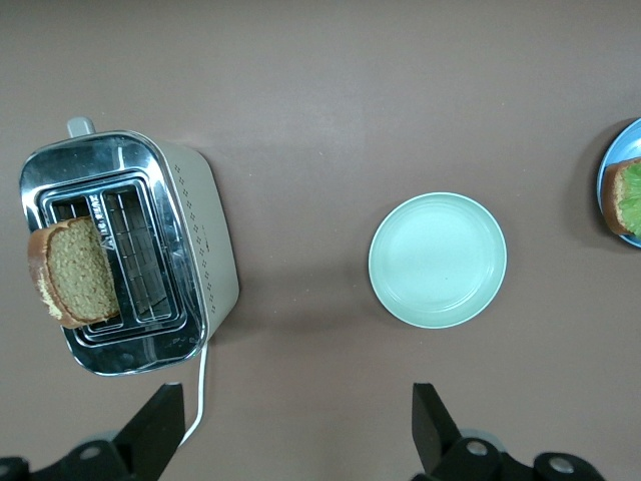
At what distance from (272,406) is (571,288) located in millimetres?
496

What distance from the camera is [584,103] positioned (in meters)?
0.541

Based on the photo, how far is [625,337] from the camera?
59.6cm

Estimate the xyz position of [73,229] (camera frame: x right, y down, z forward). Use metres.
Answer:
(-0.248, -0.015, 0.381)

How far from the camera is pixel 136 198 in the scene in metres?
0.440

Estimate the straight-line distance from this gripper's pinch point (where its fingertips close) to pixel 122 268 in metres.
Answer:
0.310

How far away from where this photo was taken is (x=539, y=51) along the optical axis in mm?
530

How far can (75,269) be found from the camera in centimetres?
37.4

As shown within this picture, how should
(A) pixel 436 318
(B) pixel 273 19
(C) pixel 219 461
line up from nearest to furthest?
1. (B) pixel 273 19
2. (A) pixel 436 318
3. (C) pixel 219 461

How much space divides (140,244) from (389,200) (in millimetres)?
333

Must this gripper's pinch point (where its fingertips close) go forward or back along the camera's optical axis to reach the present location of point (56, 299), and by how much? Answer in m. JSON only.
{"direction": "forward", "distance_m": 0.188}

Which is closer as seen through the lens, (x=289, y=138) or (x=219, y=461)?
(x=289, y=138)

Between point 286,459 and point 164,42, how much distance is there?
2.153 ft

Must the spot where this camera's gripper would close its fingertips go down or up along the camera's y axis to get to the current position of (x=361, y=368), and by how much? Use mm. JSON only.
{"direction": "down", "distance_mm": 130}

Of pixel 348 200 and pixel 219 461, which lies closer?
pixel 348 200

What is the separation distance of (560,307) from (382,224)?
0.308 meters

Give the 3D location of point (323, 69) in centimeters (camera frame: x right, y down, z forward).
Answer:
(-0.1, -24.2, 53.4)

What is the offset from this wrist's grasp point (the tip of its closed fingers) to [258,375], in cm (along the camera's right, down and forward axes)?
(-9.1, 14.2, 44.2)

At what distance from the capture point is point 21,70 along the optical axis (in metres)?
0.534

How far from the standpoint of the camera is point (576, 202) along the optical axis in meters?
0.564

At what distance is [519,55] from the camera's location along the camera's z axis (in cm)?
53.1

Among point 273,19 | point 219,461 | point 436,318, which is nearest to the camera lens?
point 273,19

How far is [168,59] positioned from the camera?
532 millimetres

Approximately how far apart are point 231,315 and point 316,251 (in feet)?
0.536

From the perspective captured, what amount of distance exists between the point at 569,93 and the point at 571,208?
16.3cm

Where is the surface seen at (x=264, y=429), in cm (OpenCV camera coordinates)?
(-9.5, 29.7, 62.2)

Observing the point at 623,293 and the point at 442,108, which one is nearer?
the point at 442,108
